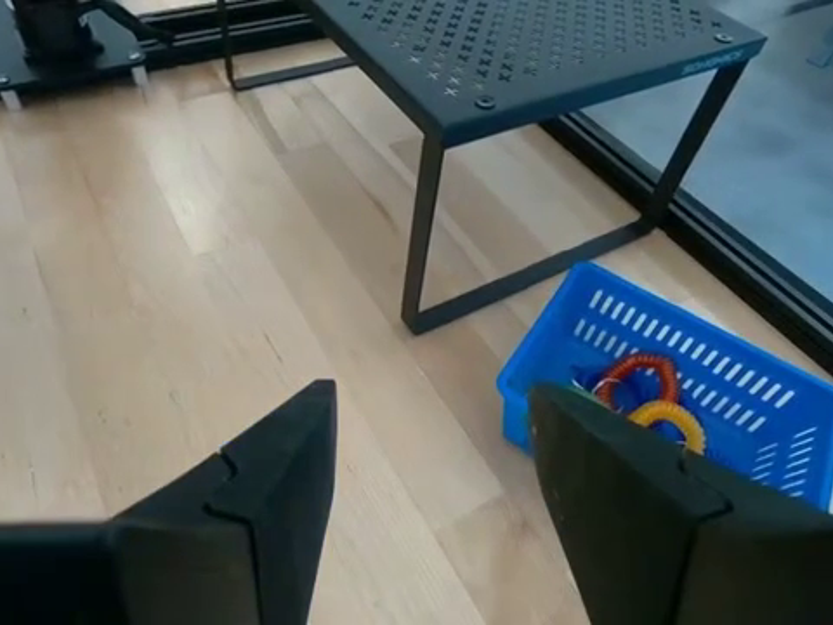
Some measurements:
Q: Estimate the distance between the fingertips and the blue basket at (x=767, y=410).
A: 293 millimeters.
